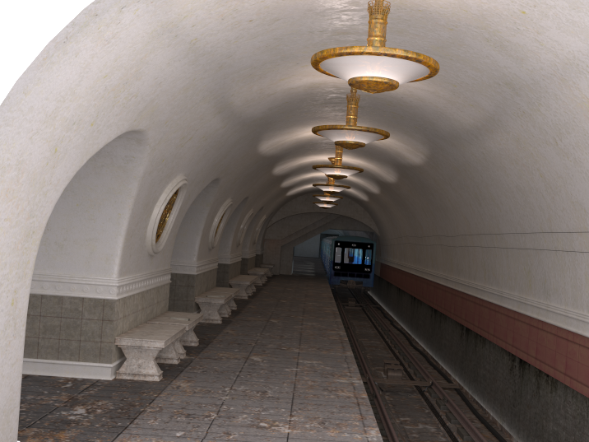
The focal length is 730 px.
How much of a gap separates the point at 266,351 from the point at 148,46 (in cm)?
698

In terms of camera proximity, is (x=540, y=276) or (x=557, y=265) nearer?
(x=557, y=265)

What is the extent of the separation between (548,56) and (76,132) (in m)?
4.02

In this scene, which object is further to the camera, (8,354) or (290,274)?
(290,274)

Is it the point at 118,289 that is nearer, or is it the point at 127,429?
the point at 127,429

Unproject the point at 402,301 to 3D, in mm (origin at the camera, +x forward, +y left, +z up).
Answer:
(25898, -3871, -2885)

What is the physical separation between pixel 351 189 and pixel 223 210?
12795 millimetres

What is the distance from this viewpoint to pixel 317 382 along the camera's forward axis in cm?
953

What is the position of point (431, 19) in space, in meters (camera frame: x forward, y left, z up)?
(6.70, -1.26, 1.85)

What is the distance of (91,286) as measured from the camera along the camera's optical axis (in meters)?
8.92

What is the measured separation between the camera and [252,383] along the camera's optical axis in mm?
9165

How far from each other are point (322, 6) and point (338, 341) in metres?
8.14

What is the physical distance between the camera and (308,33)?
7383mm

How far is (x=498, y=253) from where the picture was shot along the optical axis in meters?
12.3

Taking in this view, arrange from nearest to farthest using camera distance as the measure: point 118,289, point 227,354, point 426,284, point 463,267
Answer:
point 118,289, point 227,354, point 463,267, point 426,284

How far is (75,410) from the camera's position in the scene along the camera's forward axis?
7.35 metres

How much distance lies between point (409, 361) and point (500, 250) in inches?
257

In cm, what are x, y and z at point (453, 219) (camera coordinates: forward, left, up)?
(1531, -337, 3)

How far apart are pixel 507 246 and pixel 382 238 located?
816 inches

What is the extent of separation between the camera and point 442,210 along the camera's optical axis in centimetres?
1601

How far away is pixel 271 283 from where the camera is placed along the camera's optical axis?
2840 cm

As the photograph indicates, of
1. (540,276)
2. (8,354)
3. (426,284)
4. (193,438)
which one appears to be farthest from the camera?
(426,284)

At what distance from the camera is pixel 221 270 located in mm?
20912
